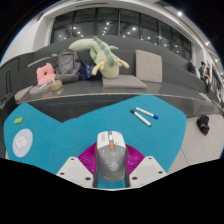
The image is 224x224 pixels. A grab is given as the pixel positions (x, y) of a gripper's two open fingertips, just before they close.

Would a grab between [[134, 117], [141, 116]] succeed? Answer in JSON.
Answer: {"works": true}

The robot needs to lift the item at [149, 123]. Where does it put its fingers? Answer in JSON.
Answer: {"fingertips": [[141, 124], [146, 118]]}

